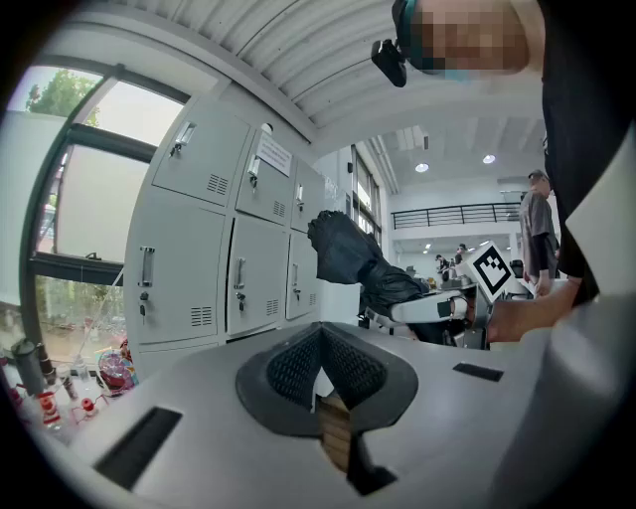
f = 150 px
Operator: Can you tell how far the spot at (275,250) is from the camera in millimeters?
Robot: 662 mm.
Operator: Can you tell how far the umbrella seen at (349,253) is from the camera in millimeters?
Robot: 241 mm.
Operator: Can you tell how far the spot at (308,376) is from the camera in millimeters?
Robot: 85 mm.
Operator: Can you tell how far the spot at (355,316) is from the camera in millimeters?
Robot: 1275 mm.
Operator: Can you tell how far the spot at (253,153) is from the camera in millimeters?
Robot: 561 mm.
Operator: Can you tell how far the spot at (362,385) is from the camera in millimeters?
Robot: 66 mm.
